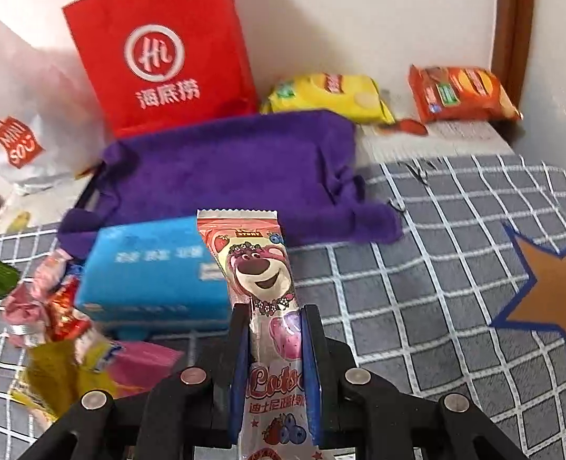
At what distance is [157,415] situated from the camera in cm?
6.0

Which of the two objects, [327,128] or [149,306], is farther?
[327,128]

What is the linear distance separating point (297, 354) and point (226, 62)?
377 mm

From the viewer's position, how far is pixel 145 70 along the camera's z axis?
0.372m

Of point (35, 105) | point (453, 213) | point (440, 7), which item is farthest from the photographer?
point (440, 7)

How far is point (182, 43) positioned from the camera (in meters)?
0.348

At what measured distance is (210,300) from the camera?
0.712ft

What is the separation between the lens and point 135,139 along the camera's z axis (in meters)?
0.437

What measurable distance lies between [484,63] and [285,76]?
15.13 inches

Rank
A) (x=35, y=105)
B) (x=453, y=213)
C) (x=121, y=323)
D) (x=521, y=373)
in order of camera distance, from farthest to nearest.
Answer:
1. (x=35, y=105)
2. (x=453, y=213)
3. (x=121, y=323)
4. (x=521, y=373)

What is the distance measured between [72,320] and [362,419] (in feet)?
0.904

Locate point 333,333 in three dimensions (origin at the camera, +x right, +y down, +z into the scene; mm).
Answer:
(40, 81, 243)

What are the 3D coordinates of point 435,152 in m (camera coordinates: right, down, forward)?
(0.200, -0.102, 0.385)

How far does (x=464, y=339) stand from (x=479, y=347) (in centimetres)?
1.5

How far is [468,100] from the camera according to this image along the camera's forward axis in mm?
419

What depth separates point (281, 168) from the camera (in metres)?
0.385

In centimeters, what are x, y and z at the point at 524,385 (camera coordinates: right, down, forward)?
(18.7, 11.8, 17.7)

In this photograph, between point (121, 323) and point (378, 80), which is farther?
point (378, 80)

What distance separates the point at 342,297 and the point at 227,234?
163 millimetres

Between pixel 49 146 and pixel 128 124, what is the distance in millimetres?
134

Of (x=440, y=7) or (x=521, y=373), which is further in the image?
(x=440, y=7)

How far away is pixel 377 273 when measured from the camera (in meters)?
0.275

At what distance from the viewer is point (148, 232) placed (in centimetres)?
25.9
